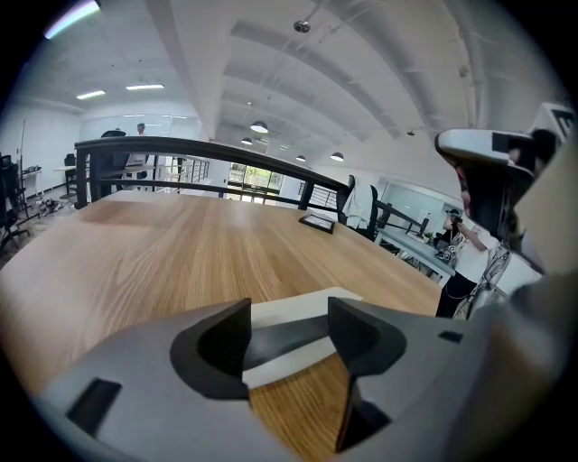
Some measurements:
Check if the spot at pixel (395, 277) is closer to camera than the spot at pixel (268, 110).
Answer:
yes
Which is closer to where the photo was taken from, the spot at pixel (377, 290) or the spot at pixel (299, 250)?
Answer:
spot at pixel (377, 290)
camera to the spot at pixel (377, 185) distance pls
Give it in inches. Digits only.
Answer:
184.6
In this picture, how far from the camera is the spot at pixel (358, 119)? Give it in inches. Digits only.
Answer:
125.8
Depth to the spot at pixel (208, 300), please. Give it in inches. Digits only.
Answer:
5.7
